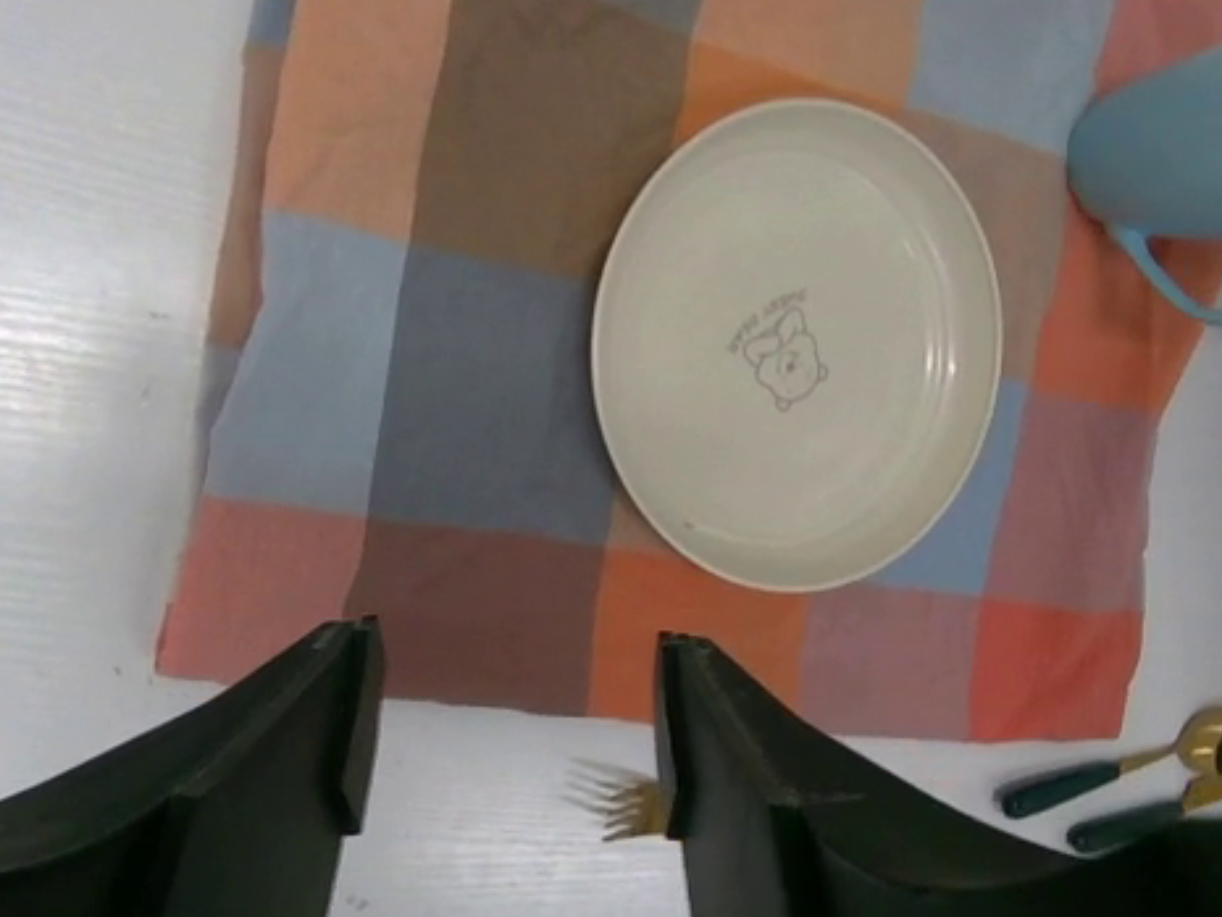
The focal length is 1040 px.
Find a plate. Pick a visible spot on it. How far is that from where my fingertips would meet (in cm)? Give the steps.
Where the fingertips would meet: pixel (509, 653), depth ≈ 14.9 cm
Plate: pixel (800, 316), depth ≈ 43.8 cm
Forward = object depth − fingertip depth = 43.8 − 14.9 = 28.9 cm
Right of the fingertips ≈ 11.1 cm
Down from the fingertips ≈ -11.1 cm
Straight-line distance = √(forward² + right² + down²) = √(28.9² + 11.1² + (-11.1)²) = 32.9 cm
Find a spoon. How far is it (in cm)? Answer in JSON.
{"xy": [1220, 737], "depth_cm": 57.8}
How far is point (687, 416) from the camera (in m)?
0.43
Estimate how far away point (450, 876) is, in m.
0.42
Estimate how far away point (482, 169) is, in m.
0.38
